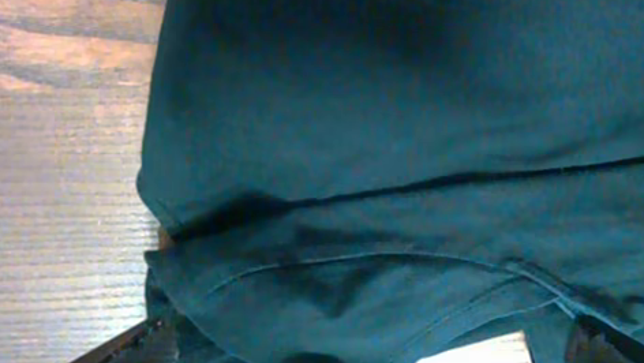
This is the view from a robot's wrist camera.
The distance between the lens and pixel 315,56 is 18.0 cm.
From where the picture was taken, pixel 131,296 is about 19.6 cm away.
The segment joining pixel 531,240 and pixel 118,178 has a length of 17.9 cm.
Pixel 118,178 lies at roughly 18.8 cm from the camera.
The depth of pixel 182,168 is 18.5 cm.
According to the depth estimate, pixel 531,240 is 19.2 cm from the camera.
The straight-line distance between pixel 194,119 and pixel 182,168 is 2.1 cm.
